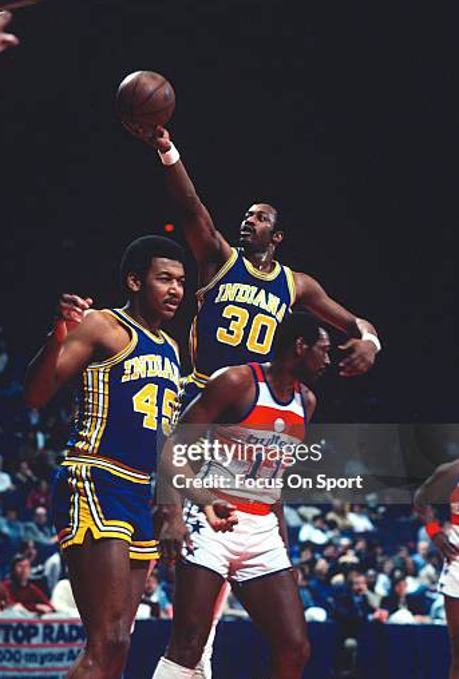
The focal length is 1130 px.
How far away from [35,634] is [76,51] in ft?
24.0

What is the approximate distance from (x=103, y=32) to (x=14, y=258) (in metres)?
5.88

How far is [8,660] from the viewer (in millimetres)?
9915

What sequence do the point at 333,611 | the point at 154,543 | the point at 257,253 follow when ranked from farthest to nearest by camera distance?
the point at 333,611
the point at 257,253
the point at 154,543

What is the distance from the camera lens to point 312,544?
49.0 feet

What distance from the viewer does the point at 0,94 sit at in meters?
14.9

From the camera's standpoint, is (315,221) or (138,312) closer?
(138,312)

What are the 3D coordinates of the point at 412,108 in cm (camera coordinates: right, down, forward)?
(237, -298, 1462)

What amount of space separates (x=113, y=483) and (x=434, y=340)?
15.2m

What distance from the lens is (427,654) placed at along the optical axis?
1214cm

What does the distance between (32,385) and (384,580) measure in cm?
1011

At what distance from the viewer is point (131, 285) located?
5.10m

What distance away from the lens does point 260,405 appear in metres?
5.43

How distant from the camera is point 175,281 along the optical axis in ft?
16.7

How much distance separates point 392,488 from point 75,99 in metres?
8.02

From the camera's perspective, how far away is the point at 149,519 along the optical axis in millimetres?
4860

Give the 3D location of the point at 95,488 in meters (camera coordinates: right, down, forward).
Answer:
(-0.56, 0.63, 4.75)

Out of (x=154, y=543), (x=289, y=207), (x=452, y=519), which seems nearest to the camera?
(x=154, y=543)

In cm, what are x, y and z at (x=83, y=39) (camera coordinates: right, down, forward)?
(-176, -363, 1360)

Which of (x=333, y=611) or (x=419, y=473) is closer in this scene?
(x=333, y=611)

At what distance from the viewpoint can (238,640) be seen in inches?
444

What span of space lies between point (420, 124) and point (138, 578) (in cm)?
1115

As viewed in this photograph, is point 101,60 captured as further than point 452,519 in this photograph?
Yes
